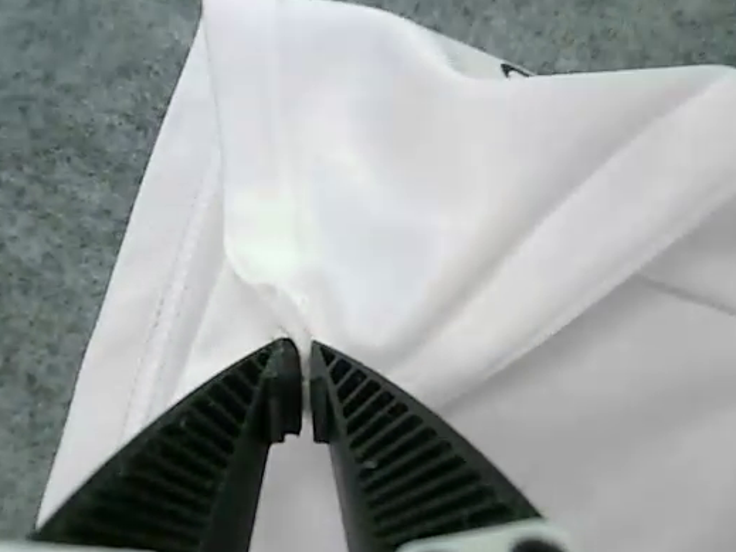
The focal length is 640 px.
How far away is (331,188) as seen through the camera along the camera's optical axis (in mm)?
144

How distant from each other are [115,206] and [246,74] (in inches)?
1.68

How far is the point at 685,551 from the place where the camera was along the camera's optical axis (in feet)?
0.485

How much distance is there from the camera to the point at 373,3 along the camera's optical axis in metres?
0.154

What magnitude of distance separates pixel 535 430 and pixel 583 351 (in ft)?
0.068

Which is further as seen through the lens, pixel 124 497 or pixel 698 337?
pixel 698 337

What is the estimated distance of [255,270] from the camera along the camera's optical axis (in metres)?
0.140

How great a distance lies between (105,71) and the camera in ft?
0.482

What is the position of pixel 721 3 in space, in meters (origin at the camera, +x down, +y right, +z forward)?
(-0.067, 0.087, 0.162)

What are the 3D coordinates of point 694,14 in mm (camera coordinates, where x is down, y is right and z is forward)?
(-64, 80, 162)

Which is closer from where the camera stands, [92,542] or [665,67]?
[92,542]

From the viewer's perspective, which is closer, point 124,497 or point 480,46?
point 124,497

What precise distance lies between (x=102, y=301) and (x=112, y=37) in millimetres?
62

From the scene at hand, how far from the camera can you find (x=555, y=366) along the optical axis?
14.8cm

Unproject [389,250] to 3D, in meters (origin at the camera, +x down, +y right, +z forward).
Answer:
(-0.006, 0.005, 0.142)

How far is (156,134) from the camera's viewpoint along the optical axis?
0.147m

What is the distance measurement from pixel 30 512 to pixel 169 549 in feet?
0.273

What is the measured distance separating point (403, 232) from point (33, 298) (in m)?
0.085

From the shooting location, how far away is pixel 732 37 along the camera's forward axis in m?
0.162

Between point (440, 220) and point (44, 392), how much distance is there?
97mm

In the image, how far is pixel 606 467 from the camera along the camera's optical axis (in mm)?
149
